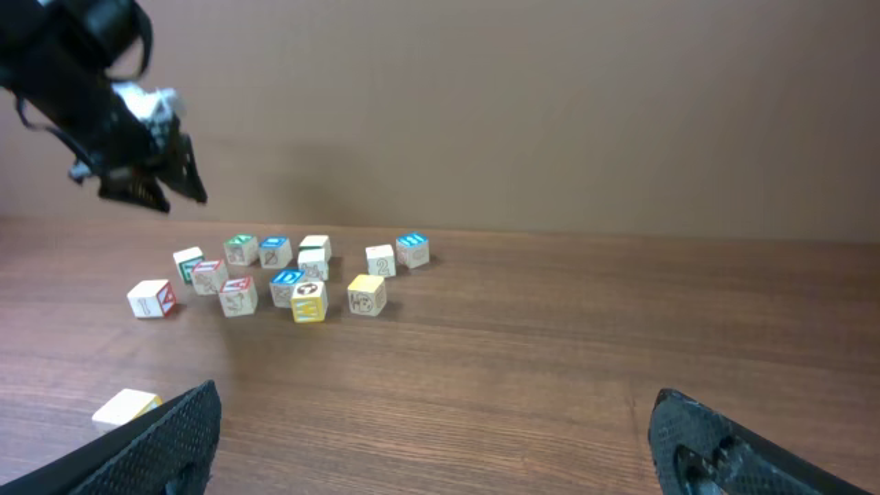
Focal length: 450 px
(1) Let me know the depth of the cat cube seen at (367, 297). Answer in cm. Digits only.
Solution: 44.8
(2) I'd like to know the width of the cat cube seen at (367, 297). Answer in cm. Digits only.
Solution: 3.7
